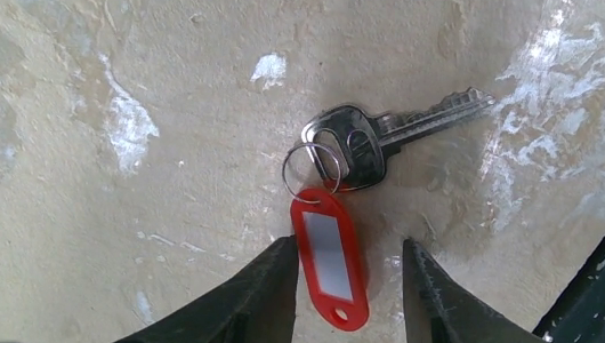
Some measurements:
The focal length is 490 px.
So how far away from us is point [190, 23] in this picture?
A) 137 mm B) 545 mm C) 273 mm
A)

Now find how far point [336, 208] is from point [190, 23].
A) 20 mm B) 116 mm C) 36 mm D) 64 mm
D)

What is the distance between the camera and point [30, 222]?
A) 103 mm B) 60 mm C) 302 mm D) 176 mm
D)

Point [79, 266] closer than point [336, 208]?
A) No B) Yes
A)

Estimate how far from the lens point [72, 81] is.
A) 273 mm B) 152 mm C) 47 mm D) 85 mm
B)

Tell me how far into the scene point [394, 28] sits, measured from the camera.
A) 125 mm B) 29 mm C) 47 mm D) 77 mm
A)

